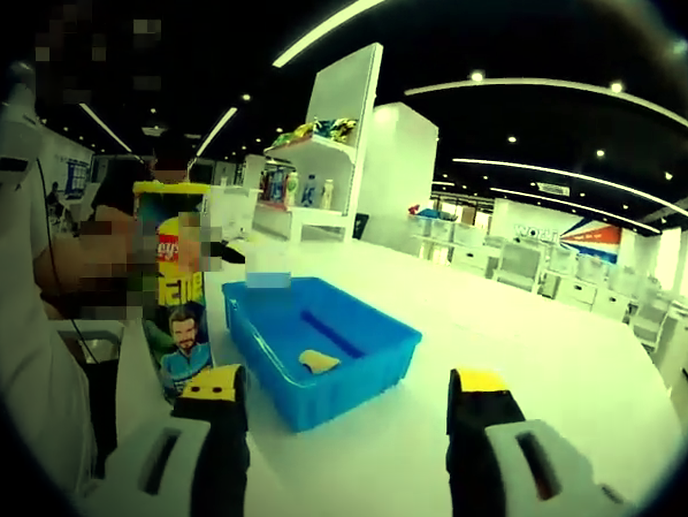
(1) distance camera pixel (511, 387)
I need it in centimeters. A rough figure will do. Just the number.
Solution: 25
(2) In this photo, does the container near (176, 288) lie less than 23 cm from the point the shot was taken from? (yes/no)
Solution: yes
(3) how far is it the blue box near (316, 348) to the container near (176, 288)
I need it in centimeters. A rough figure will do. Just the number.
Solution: 22
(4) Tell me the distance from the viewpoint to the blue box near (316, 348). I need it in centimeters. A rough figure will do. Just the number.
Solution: 33
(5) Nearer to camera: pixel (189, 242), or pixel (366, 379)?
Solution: pixel (189, 242)
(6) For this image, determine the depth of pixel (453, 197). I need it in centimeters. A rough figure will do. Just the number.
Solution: 512
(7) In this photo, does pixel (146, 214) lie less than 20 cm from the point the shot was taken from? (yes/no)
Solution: yes
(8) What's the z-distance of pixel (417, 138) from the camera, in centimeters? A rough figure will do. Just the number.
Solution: 302
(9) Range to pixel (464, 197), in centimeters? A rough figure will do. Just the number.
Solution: 503
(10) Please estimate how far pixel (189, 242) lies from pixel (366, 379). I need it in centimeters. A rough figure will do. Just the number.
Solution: 19
